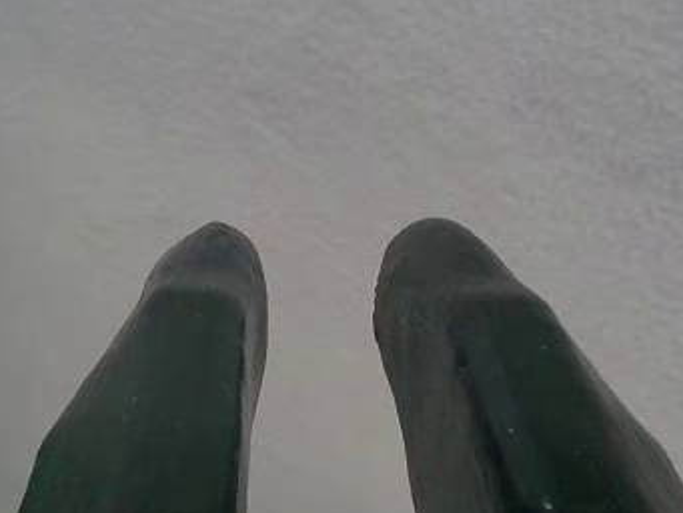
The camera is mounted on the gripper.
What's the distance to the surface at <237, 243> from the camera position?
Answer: 9.5 centimeters
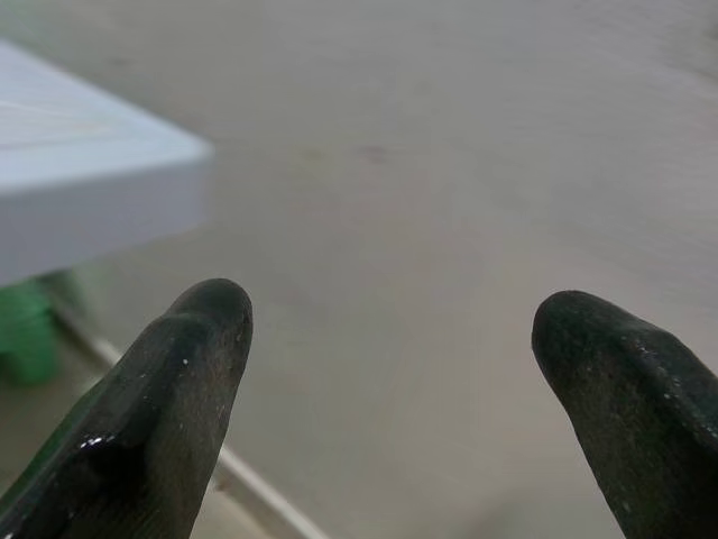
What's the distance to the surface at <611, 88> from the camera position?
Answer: 30.5 centimeters
